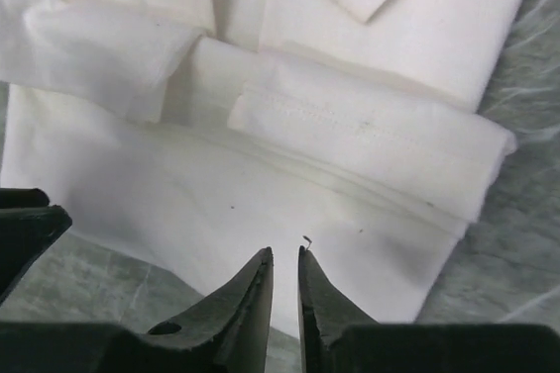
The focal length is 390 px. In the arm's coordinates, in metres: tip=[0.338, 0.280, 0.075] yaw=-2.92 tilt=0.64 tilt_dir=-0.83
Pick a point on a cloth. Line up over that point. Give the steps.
Cloth: at (51, 37)
Spot straight below the gripper: (322, 218)
Offset right in the image ≈ -0.146 m
Offset up in the image ≈ 0.086 m
Image right, in the arm's axes = (cos(yaw), sin(yaw)) = (cos(-2.92), sin(-2.92)) = (-0.976, -0.220)
Image up, in the arm's axes = (-sin(yaw), cos(yaw)) = (0.220, -0.976)
Move = offset right × image right + offset up × image up = -0.146 × (-0.976, -0.220) + 0.086 × (0.220, -0.976) = (0.161, -0.052) m
New position = tip + move = (0.338, 0.280) + (0.161, -0.052) = (0.499, 0.228) m
Distance to move = √(0.161² + (-0.052)²) = 0.169 m
Lined up already (within 0.02 m)? 0.169 ≥ 0.02, so no
